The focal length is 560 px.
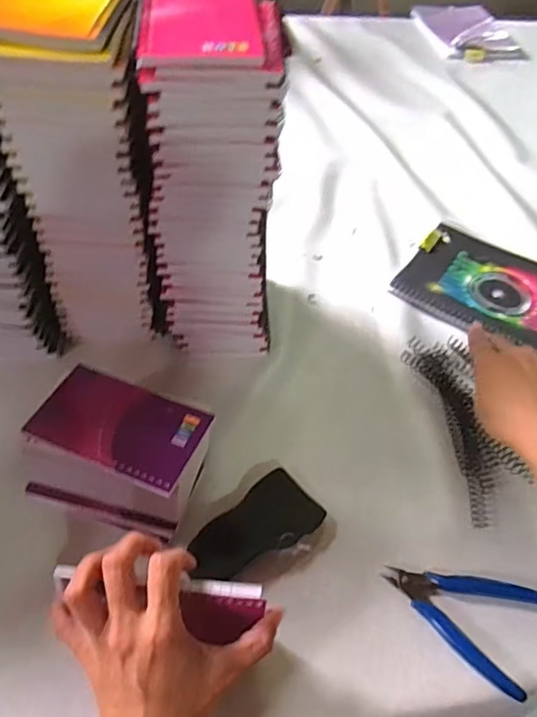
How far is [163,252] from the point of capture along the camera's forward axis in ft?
1.59

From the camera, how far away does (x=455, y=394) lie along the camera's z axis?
54.7 cm

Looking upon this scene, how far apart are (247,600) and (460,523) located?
0.21 meters

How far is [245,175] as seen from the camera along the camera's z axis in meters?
0.43

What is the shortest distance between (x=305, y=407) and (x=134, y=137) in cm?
27.6

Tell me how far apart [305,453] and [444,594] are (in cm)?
16.2

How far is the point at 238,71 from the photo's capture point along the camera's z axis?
37.8 cm

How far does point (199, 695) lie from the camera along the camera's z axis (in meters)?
0.32

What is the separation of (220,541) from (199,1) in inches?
16.08

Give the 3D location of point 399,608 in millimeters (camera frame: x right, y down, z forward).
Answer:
(100, 192, 420)

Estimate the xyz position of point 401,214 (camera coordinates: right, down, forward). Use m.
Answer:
(0.174, -0.187, 0.756)

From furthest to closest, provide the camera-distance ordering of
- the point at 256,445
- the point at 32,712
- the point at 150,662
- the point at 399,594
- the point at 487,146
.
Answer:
the point at 487,146 > the point at 256,445 > the point at 399,594 > the point at 32,712 > the point at 150,662

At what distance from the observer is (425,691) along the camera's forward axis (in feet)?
1.24

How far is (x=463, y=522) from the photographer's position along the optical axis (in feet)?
1.54

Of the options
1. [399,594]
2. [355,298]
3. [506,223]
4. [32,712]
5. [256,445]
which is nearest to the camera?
[32,712]

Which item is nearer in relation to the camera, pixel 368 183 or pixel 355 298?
pixel 355 298

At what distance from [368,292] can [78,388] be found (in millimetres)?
350

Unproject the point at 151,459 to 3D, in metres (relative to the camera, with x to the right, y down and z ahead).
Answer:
(-0.089, 0.078, 0.421)

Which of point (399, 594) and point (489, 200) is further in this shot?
point (489, 200)

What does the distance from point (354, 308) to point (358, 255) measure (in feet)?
0.31

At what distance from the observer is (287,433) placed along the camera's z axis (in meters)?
0.52

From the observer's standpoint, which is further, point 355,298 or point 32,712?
point 355,298

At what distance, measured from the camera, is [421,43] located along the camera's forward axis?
1107mm
